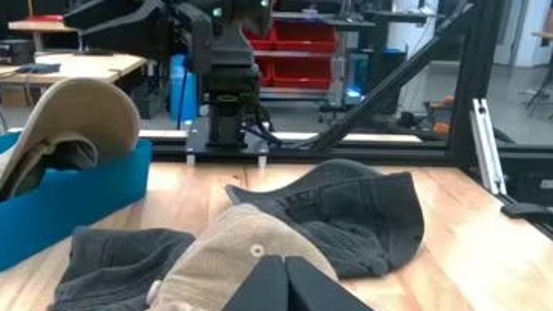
**Between the surface at (287, 91) and the surface at (75, 109), which is at greater depth?**
the surface at (287, 91)

**Could you estimate how far the surface at (100, 305) is from the camera, in inches? Round it. Say it as you would aloud.**
fourteen inches

**Work out whether the surface at (16, 98) or the surface at (181, 204) is the more distant one.**
the surface at (16, 98)

